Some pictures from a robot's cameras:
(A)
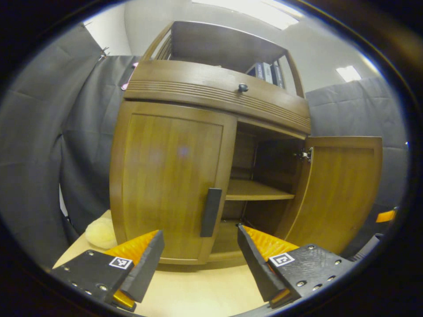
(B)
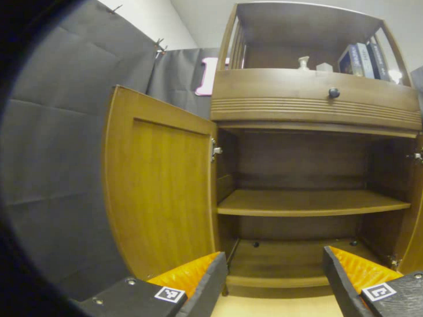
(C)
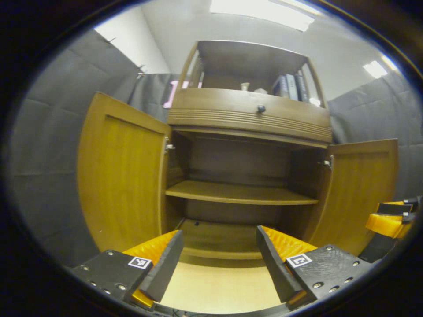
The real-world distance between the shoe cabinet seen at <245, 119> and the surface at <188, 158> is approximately 18.7 in.
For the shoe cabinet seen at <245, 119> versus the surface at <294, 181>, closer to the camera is the shoe cabinet seen at <245, 119>.
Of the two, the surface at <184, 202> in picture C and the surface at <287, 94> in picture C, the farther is the surface at <184, 202> in picture C.
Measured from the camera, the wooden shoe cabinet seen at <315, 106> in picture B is 14.6 in away.
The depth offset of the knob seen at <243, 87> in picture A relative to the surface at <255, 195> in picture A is -3.2 in.
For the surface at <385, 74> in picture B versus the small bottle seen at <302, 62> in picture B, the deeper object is the small bottle seen at <302, 62> in picture B.
